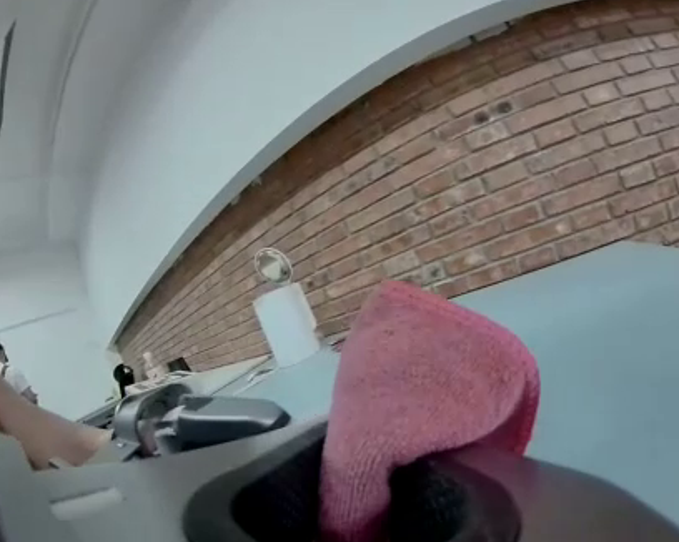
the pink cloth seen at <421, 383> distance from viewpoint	82 mm.
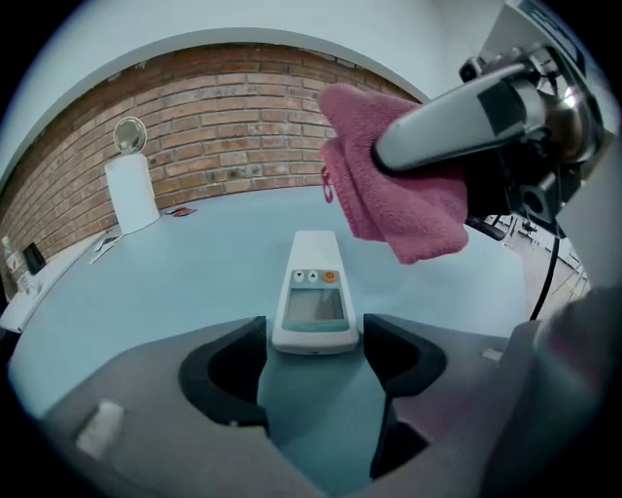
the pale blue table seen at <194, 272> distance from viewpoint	152 mm.
